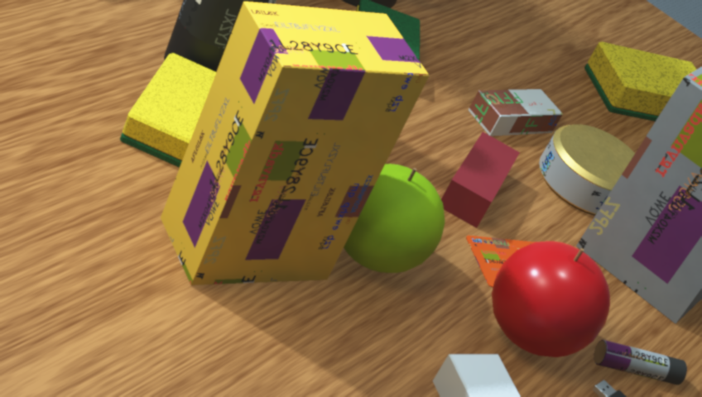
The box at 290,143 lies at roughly 79.1 cm from the camera.
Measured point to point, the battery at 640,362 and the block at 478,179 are 18.5 cm apart.
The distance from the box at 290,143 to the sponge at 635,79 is 54.0 cm.
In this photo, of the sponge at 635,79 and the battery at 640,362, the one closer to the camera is the battery.
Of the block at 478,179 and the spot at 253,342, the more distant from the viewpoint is the block at 478,179.
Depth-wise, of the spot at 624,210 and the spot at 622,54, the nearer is the spot at 624,210.
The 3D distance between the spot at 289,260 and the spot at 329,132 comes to 10.9 cm.
